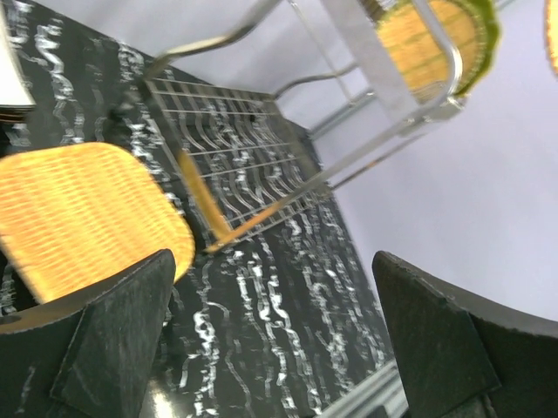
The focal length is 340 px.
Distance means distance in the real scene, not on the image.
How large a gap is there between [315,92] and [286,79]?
0.115 meters

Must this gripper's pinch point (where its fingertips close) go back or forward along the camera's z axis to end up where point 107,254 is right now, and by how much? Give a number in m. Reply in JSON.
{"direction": "forward", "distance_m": 0.243}

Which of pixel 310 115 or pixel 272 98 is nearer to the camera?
pixel 272 98

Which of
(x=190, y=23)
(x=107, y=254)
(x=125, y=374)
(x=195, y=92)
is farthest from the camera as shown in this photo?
(x=195, y=92)

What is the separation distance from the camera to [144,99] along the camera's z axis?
1.651 ft

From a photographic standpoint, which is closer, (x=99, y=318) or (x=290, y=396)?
(x=99, y=318)

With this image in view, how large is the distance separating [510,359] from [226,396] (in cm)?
46.1

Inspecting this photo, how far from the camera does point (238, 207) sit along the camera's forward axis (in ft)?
2.123

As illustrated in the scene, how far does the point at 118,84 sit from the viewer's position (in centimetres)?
56.0

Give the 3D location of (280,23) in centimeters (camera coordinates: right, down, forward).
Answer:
(0.0, -38.1, 68.2)

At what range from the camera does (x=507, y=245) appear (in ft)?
2.502

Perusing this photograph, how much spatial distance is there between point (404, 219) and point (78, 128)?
2.506 ft

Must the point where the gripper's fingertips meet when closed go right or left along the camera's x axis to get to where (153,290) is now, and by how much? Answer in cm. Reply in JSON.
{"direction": "left", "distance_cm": 4.3}

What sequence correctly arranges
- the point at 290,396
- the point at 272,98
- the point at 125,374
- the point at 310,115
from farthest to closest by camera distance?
the point at 310,115
the point at 272,98
the point at 290,396
the point at 125,374

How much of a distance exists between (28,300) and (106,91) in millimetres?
344

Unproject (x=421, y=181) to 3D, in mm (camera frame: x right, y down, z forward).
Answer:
(369, -80, 884)

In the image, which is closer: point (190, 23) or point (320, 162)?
point (190, 23)

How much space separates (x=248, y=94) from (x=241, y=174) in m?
0.194

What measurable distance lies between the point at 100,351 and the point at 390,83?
337 mm

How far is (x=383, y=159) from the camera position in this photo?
0.935 m

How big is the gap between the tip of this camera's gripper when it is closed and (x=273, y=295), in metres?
0.480

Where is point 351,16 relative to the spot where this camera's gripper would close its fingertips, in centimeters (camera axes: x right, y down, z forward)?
(7.4, -21.6, 18.9)

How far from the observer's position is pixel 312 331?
64.6cm

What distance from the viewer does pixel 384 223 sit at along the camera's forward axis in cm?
93.6

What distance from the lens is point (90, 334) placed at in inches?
3.13

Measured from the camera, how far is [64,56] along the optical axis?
0.502 metres

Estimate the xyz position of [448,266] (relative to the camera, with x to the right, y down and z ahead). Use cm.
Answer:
(41.5, 13.5, 83.3)
